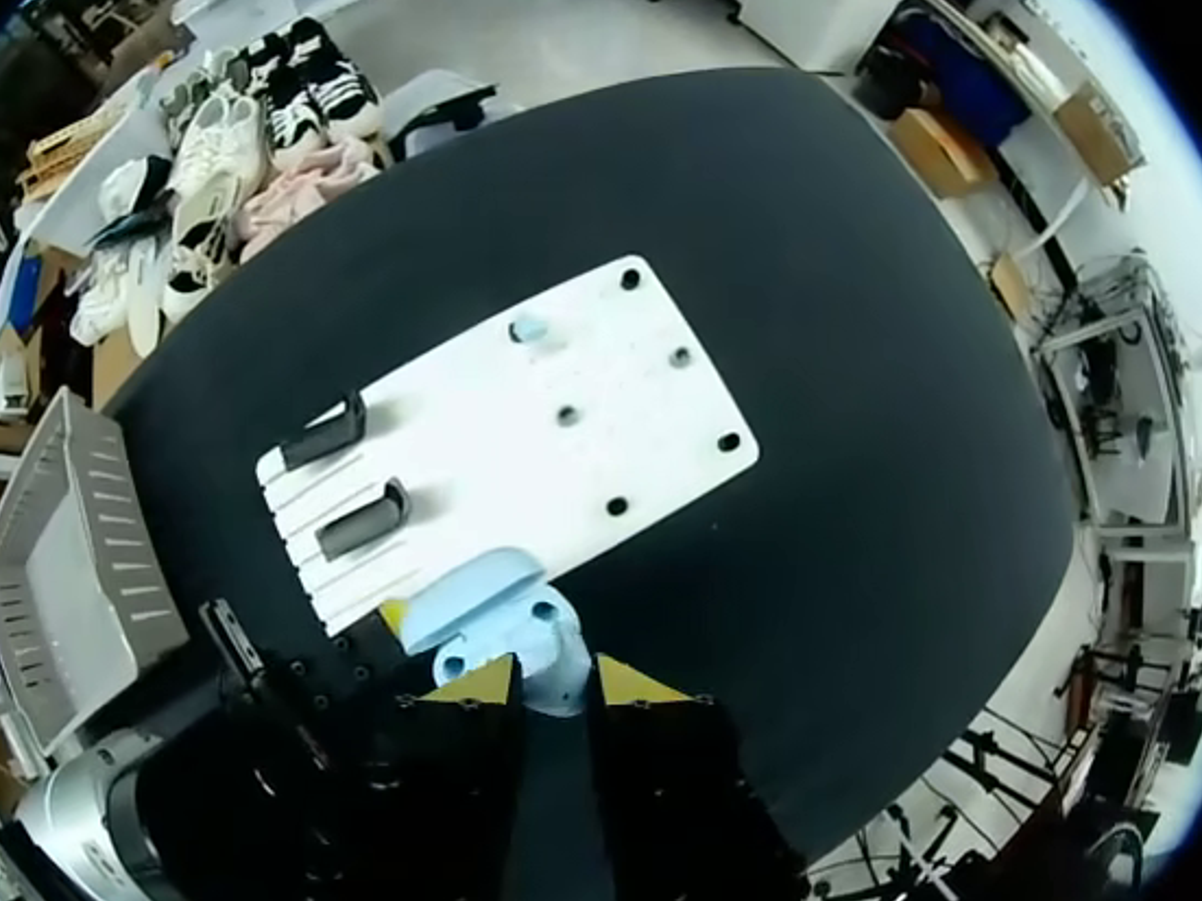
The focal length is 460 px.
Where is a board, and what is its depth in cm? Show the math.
Location: (507, 428)
Opposite edges: (438, 345), (563, 573)
Size in pixels = √((563 − 438)² + (573 − 345)²) = 260 px
True size ≈ 16.0 cm
Depth = focal length × true size / size in pixels = 460 × 16.0 / 260 = 28.3 cm
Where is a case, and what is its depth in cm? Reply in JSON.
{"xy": [500, 625], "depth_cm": 13.3}
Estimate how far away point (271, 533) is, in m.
0.27
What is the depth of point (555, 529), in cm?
26.8
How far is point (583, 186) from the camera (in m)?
0.29
